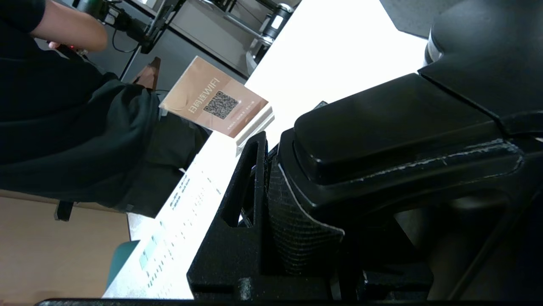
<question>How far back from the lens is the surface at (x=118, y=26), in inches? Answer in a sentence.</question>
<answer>The estimated depth of the surface at (x=118, y=26) from the camera is 44.1 in.</answer>
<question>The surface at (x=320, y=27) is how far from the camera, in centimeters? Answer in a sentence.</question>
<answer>The z-distance from the camera to the surface at (x=320, y=27) is 46.3 cm.</answer>
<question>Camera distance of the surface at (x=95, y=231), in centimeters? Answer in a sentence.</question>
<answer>The camera is separated from the surface at (x=95, y=231) by 233.5 cm.</answer>
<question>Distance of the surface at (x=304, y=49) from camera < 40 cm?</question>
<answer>No</answer>
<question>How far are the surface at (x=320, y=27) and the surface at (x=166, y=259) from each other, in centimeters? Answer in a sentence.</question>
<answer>Measured point to point, the surface at (x=320, y=27) and the surface at (x=166, y=259) are 53.9 cm apart.</answer>
